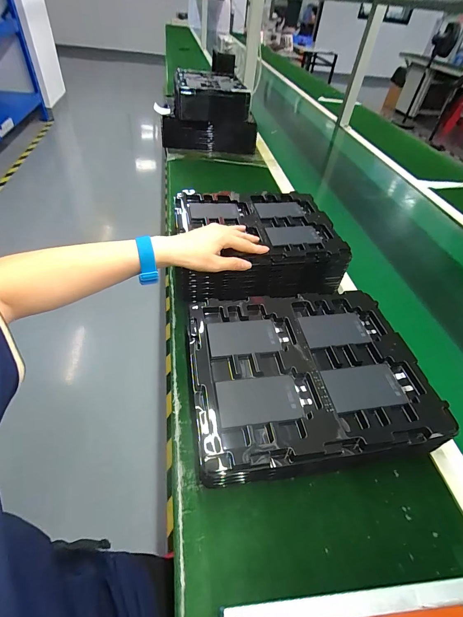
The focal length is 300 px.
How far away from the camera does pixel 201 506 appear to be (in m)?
0.305

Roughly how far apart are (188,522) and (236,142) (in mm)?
1015

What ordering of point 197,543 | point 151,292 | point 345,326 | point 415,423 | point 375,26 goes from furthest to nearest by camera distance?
point 375,26 > point 151,292 > point 345,326 > point 415,423 > point 197,543

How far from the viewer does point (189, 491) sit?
313 mm

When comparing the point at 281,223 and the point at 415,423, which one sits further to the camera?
the point at 281,223

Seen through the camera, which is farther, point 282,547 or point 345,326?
point 345,326

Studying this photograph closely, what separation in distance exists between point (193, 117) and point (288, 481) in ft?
3.173

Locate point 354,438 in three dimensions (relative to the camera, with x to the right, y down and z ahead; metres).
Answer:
(0.125, 0.131, 0.307)

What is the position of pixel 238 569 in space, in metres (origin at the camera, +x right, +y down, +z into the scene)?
(0.006, 0.233, 0.272)

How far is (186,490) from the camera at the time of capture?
0.313m

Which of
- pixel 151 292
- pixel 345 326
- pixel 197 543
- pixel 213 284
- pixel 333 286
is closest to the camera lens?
pixel 197 543

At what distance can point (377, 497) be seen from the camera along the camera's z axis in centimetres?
32.6

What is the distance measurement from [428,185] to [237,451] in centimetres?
105.4

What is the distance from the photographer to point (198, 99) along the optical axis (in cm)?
87.3

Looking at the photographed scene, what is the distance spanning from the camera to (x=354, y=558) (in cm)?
28.6

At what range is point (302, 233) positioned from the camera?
0.539 metres

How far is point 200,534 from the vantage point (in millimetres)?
289

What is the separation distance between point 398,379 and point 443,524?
0.485ft

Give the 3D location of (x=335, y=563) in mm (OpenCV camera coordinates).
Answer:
(97, 237, 281)

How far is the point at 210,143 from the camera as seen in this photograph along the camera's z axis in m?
0.972

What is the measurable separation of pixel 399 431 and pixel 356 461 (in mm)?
65

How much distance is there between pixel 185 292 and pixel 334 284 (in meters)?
0.256
